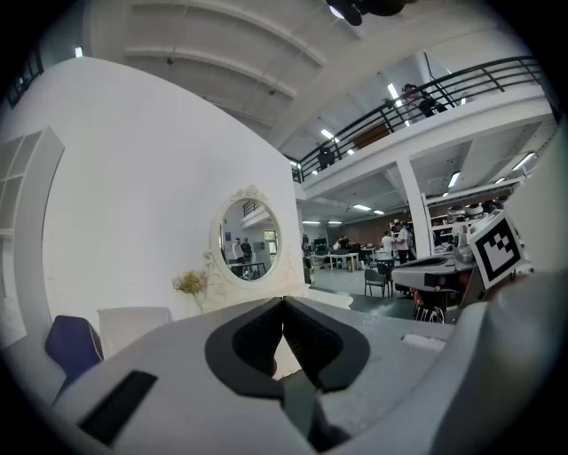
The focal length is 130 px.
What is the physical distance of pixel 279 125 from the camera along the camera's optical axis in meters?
4.422

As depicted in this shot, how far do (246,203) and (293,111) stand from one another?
4853 mm

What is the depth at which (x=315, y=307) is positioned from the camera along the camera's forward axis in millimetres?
83

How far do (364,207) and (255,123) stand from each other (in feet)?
17.065

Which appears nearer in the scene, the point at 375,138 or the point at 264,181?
the point at 264,181

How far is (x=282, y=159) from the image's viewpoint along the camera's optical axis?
1.238 metres

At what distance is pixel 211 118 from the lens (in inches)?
32.53

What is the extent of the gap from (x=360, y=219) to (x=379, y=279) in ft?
14.122

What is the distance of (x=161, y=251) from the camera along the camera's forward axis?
56.4 cm

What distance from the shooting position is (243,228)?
889mm

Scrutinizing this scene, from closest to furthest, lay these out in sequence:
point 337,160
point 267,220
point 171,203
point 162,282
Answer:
point 162,282
point 171,203
point 267,220
point 337,160

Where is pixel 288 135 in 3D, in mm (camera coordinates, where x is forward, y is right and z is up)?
(4173, 218, 3262)

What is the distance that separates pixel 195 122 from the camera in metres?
0.743

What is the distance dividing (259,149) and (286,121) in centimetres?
443.0

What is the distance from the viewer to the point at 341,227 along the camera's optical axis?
6.112m

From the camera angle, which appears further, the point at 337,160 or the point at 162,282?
the point at 337,160

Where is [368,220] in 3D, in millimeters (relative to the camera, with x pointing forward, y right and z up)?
(5987, 4275, 353)

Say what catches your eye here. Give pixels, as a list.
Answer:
- mirror [248, 239]
